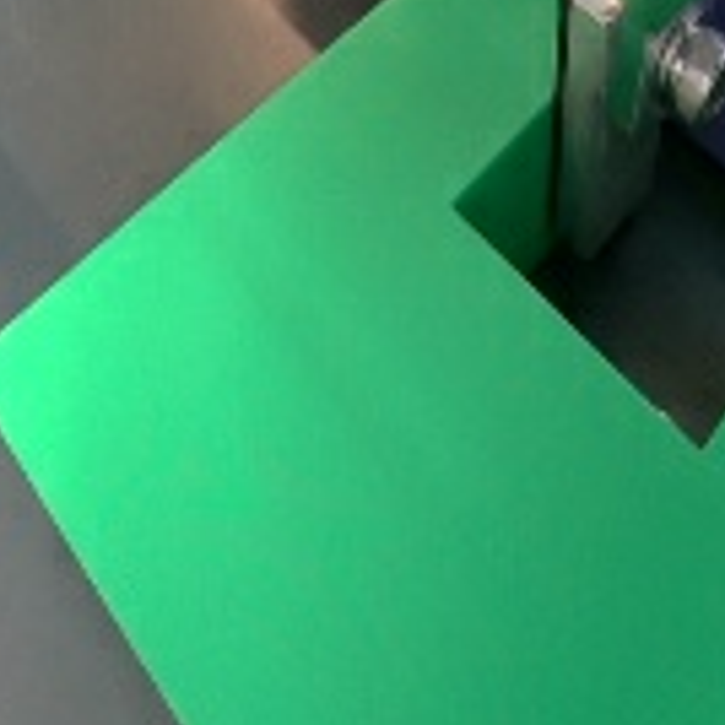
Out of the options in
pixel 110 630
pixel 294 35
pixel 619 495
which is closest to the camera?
pixel 619 495

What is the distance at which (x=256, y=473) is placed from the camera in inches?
4.21

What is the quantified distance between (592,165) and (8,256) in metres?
0.102

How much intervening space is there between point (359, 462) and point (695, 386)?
0.061 m

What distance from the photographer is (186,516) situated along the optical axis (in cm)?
10.5

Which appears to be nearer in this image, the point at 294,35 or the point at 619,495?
the point at 619,495

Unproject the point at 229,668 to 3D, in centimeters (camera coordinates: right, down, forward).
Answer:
(-1.4, 2.5, 9.7)

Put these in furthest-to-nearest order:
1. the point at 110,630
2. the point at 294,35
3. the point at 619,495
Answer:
the point at 294,35
the point at 110,630
the point at 619,495

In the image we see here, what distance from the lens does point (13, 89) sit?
0.570 feet

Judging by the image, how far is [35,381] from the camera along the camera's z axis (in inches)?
4.56

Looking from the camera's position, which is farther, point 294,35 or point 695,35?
point 294,35

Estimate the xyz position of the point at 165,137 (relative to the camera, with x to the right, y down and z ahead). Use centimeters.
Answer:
(-3.7, -3.2, 16.5)

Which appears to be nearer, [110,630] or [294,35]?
[110,630]

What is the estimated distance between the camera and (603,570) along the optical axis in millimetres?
97

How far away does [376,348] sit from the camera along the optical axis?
0.371 ft

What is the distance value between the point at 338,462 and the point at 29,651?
2.04 inches

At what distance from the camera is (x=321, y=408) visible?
11.0cm

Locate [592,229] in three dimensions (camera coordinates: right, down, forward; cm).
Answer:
(4.0, -1.7, 14.2)

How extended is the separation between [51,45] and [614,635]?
14.3 centimetres

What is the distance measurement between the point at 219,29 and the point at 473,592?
0.114m

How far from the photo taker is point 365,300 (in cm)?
11.6

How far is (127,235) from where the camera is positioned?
125 mm
